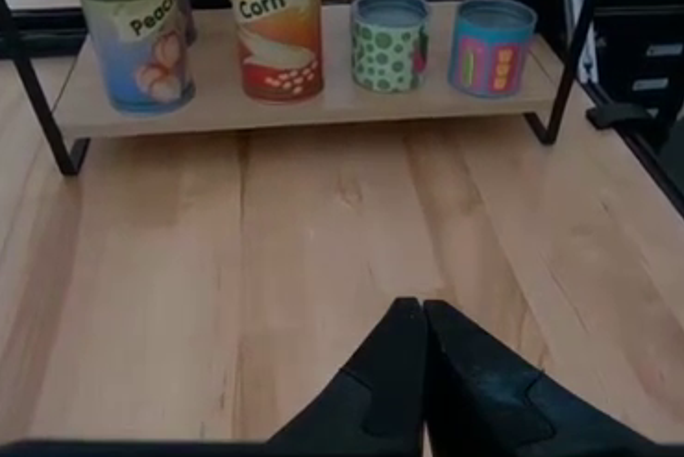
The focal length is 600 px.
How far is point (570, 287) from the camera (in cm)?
41.3
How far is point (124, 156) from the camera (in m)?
0.50
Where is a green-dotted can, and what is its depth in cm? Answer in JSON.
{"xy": [389, 41], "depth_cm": 46.9}
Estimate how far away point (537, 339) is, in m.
0.38
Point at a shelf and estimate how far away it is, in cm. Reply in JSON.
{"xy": [300, 100], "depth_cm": 48.0}
